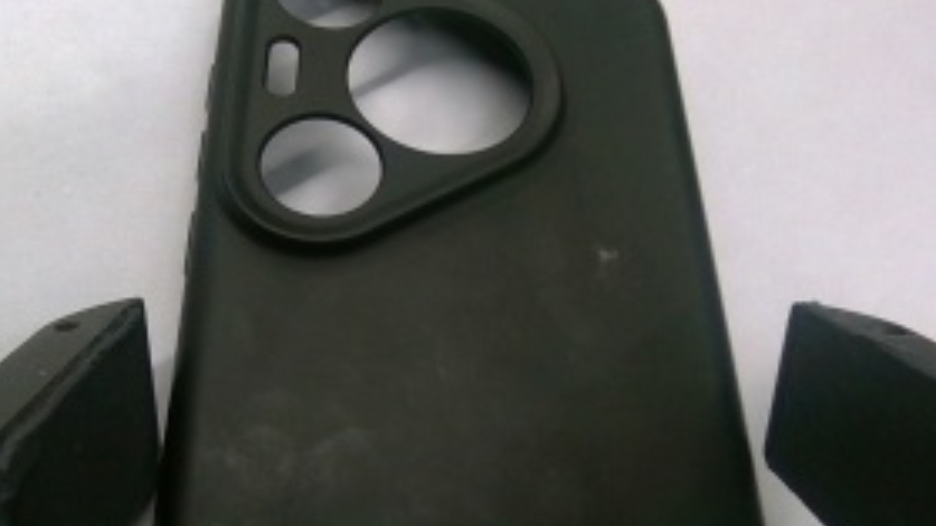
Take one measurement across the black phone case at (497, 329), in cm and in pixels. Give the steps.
True span ≈ 7.4 cm
Edges: (181, 327), (721, 331)
Span in the image = √((721 − 181)² + (331 − 327)²) = 540 px
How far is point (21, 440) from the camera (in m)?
0.06
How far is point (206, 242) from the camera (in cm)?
10.3
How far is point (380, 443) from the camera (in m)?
0.08
